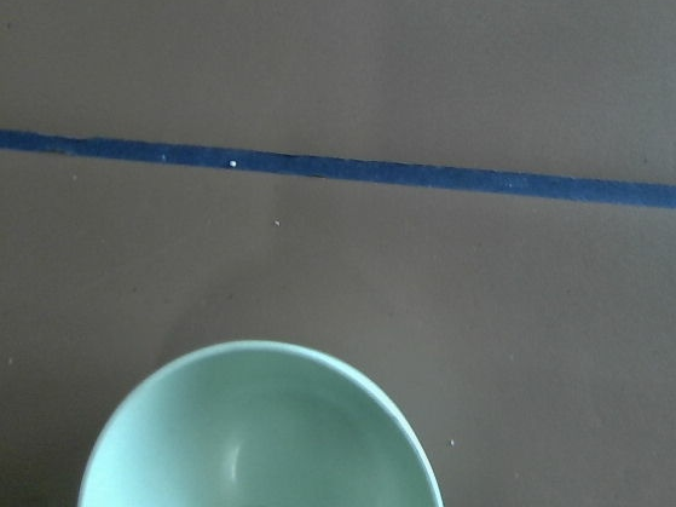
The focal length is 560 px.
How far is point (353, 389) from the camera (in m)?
0.20
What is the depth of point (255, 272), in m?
0.26
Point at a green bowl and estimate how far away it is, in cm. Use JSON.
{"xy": [240, 422], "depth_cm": 23.6}
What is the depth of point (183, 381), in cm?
20.7
